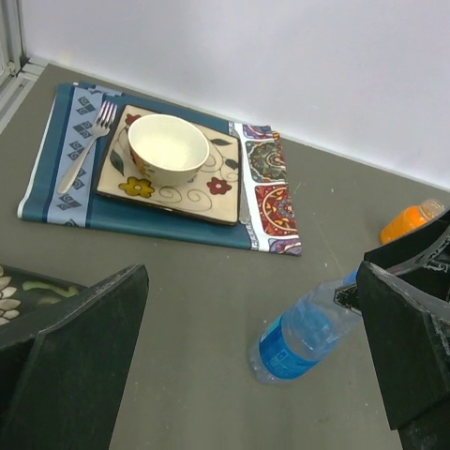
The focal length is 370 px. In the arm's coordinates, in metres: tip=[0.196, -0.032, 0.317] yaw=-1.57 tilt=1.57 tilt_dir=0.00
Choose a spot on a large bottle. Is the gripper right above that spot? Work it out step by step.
Large bottle: at (309, 330)
Where the gripper would land: (142, 427)
Gap right in the picture ≈ 0.123 m
Gap up in the picture ≈ 0.067 m
Picture right, in the arm's axes = (cos(yaw), sin(yaw)) = (cos(-1.57), sin(-1.57)) = (0.001, -1.000)
Picture up, in the arm's axes = (-sin(yaw), cos(yaw)) = (1.000, 0.001)
Move = gap right × picture right + gap up × picture up = 0.123 × (0.001, -1.000) + 0.067 × (1.000, 0.001) = (0.067, -0.123) m
Goal = tip + move = (0.196, -0.032) + (0.067, -0.123) = (0.263, -0.155) m
Distance to move = √(0.067² + (-0.123)²) = 0.140 m
Lined up (within 0.02 m)? 0.140 ≥ 0.02, so no
